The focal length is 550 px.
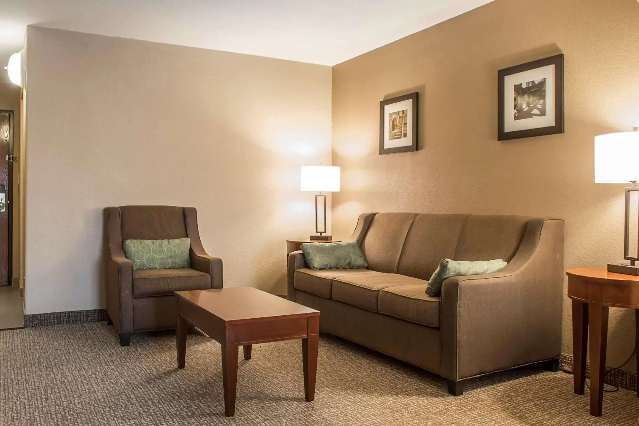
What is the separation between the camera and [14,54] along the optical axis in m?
4.91

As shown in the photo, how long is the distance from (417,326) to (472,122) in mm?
1728

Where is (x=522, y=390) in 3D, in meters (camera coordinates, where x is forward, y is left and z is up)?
(3.01, -1.11, -0.97)

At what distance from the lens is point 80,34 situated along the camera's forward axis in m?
4.62

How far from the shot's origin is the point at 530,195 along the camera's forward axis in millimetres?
3625

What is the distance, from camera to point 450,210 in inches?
168

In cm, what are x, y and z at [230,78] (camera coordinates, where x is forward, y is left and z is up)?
(530, 86, 129)

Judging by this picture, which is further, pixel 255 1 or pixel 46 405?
pixel 255 1

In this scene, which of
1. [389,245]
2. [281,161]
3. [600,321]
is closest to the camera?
[600,321]

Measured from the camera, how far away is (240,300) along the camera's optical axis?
10.4 feet

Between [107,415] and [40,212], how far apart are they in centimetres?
247

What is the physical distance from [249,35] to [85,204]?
2.00m

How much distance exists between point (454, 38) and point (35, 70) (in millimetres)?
3339

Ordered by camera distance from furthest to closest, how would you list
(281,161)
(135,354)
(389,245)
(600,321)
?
1. (281,161)
2. (389,245)
3. (135,354)
4. (600,321)

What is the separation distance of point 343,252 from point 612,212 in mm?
1975

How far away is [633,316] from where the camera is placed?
305 centimetres

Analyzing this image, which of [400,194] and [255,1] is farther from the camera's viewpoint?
[400,194]

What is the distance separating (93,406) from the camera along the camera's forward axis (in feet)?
8.83

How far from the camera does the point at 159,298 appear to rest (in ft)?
13.1

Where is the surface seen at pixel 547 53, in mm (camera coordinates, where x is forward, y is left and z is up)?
(3539, -1462, 1026)

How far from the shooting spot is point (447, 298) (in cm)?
289

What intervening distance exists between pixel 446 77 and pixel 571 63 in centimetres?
109

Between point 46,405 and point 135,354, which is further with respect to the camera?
point 135,354
